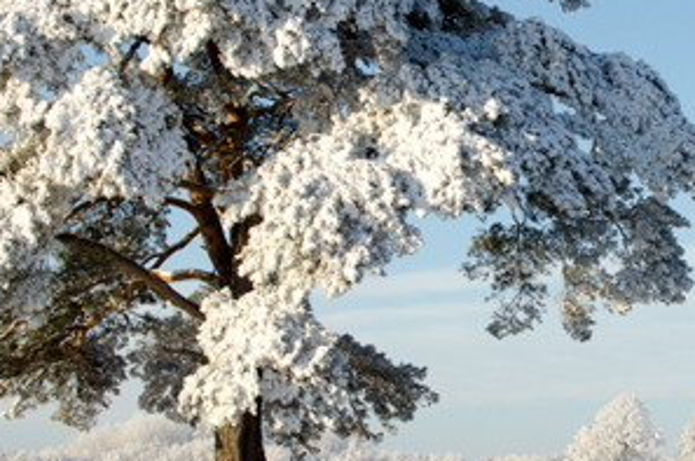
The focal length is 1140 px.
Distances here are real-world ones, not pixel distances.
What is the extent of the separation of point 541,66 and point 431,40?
180 cm

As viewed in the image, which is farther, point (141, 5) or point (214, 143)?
point (214, 143)

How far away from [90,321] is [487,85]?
29.7 ft

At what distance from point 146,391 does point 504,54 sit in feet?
32.2

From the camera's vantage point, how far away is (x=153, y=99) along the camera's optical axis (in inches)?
669

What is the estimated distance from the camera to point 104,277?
2119cm

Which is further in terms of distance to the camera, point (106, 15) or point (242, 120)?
point (242, 120)

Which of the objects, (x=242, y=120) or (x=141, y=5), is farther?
(x=242, y=120)

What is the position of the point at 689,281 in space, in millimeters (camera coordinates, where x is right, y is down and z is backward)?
(5866, 891, -19134)

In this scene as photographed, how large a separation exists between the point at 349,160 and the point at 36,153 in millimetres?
4901

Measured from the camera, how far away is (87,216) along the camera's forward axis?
21412 millimetres

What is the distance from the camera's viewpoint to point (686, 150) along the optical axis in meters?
18.1

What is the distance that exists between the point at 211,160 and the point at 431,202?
6289 mm

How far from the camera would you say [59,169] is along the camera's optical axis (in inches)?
646

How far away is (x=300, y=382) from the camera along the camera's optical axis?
16.6 meters

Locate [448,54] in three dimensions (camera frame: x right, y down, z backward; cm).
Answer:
(154, -269, -1751)

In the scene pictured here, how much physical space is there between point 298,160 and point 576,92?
15.6 feet

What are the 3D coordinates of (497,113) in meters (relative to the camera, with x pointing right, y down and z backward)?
(2.10, -1.65, -15.96)

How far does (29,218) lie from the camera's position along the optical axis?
16.9m

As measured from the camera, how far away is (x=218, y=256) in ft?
67.7

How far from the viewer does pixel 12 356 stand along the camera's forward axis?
818 inches
